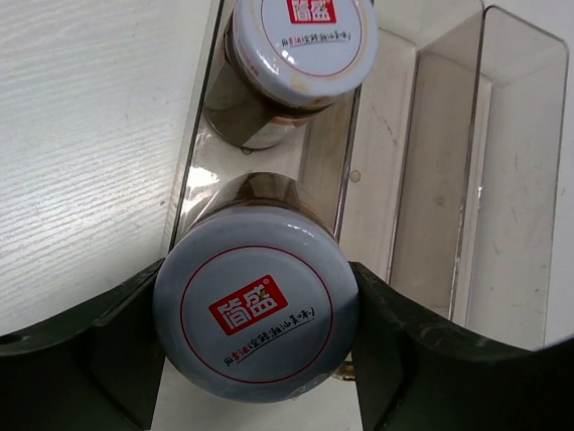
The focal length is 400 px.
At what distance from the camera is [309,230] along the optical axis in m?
0.107

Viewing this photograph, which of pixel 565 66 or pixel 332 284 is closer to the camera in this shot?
pixel 332 284

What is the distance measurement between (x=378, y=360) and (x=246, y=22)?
0.409ft

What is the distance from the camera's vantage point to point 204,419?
228 millimetres

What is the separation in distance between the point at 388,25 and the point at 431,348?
277 mm

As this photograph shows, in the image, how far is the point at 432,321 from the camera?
88 mm

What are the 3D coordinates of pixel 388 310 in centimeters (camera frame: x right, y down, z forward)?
(2.4, 2.3, 9.5)

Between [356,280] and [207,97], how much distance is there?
0.137 meters

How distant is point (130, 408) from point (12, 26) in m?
0.210

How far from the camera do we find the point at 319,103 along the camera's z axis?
0.544 ft

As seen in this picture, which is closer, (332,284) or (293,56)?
(332,284)

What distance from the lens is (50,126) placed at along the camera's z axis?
0.679 ft

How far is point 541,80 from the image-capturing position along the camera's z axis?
0.950 feet

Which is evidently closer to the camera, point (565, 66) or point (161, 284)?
point (161, 284)

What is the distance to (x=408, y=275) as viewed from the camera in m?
0.272

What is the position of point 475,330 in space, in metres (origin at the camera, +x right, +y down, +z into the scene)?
(0.146, 0.090, 0.307)

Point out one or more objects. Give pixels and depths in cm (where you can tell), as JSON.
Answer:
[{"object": "dark brown condiment bottle", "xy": [255, 300], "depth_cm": 10.8}, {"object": "clear tray", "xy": [524, 181]}]

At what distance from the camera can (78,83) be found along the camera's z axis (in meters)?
0.213
